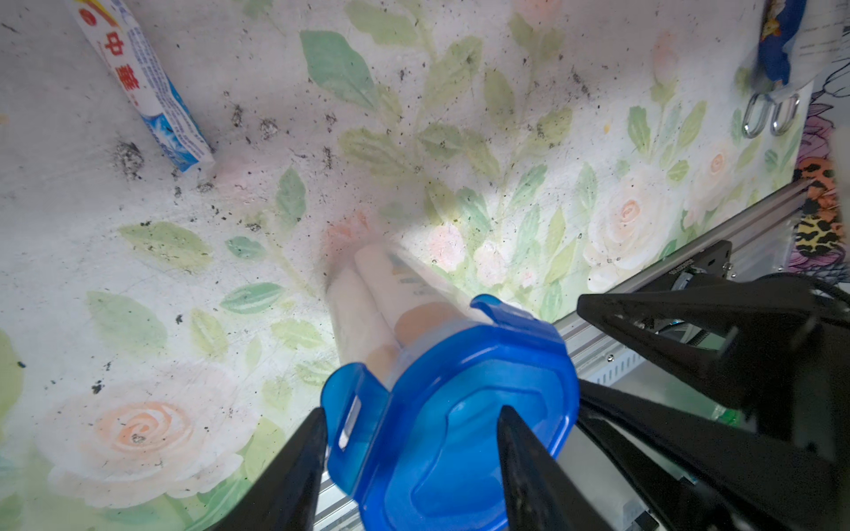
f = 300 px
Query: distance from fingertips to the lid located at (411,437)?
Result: 5 mm
